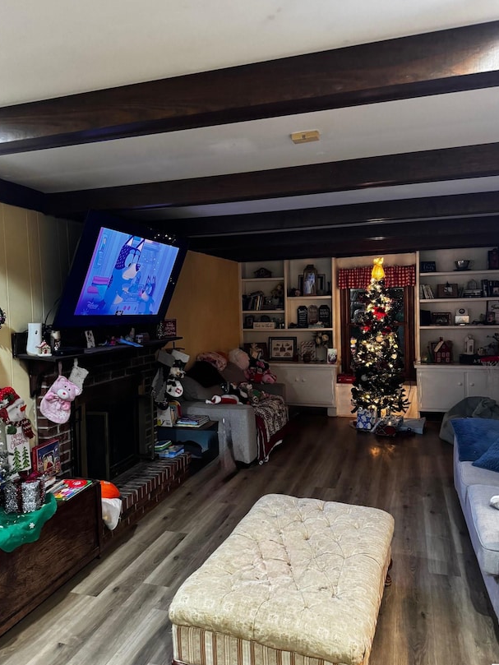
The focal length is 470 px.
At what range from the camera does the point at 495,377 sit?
5.97 meters

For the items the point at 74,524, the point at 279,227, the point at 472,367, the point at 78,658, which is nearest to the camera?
the point at 78,658

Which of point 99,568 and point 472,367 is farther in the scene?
point 472,367

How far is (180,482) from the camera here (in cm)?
416

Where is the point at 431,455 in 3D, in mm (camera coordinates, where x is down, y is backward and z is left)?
(1267, -4859, -1868)

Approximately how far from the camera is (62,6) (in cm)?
135

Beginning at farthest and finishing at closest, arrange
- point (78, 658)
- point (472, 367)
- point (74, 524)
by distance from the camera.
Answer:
1. point (472, 367)
2. point (74, 524)
3. point (78, 658)

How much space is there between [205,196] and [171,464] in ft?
7.43

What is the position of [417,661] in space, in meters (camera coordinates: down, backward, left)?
(1.42, -2.04, -0.72)

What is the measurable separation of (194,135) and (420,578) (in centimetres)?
269

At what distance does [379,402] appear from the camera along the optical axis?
5.79 m

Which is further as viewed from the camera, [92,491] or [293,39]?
[92,491]

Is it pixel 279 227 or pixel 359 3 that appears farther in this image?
pixel 279 227

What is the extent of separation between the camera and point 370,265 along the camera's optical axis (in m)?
6.72

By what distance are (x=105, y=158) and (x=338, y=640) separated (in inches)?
100.0

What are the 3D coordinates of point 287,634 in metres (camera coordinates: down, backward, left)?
(1.07, -1.68, -0.13)

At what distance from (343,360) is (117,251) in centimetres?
443

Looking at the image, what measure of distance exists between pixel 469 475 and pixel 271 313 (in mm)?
4418

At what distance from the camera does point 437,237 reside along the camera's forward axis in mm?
5455

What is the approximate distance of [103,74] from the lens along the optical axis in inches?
68.8

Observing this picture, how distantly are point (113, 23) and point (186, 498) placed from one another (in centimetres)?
333

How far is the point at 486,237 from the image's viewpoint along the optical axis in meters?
5.43

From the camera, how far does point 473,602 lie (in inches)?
96.0
